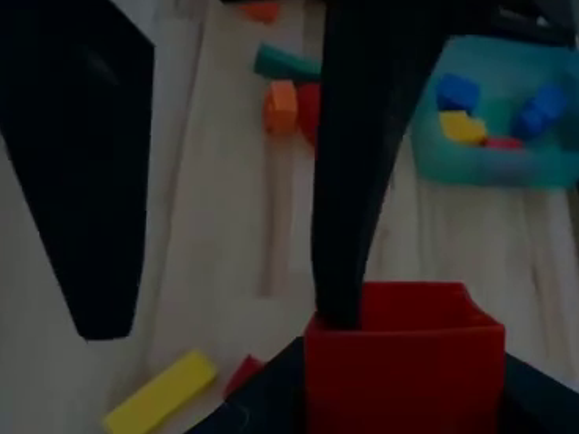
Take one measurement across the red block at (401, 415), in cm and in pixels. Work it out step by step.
Physical size: about 3.1 cm
Edge pixels: (307, 415), (496, 415)
Size in pixels = 496 - 307 = 189 px
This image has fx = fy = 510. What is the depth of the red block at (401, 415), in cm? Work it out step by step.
Distance from the camera = focal length * physical size / size in pixels = 510 * 3.1 / 189 = 8.4 cm
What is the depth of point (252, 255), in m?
0.403
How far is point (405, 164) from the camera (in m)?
0.474
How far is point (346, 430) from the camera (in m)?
0.081
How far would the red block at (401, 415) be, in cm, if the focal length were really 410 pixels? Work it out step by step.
Distance from the camera = focal length * physical size / size in pixels = 410 * 3.1 / 189 = 6.7 cm
